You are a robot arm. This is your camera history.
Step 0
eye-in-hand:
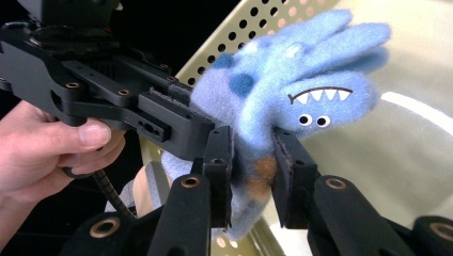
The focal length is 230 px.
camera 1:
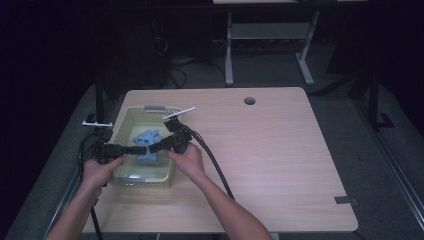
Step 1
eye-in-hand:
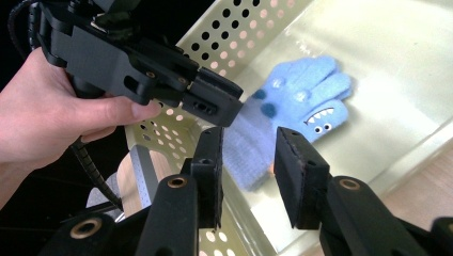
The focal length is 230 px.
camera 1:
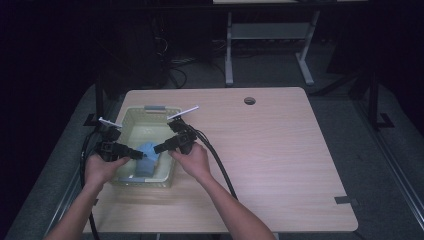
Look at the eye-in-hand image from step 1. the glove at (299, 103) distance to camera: 19 centimeters
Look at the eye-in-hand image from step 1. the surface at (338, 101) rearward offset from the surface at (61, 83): 3 centimeters
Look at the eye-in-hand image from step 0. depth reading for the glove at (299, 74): 9 centimeters
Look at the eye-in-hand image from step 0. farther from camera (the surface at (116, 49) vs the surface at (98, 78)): the surface at (116, 49)
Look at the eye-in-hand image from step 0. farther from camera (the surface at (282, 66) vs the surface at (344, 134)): the surface at (344, 134)
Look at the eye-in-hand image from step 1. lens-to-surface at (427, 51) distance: 17 centimeters
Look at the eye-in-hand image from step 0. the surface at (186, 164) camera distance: 12 centimeters
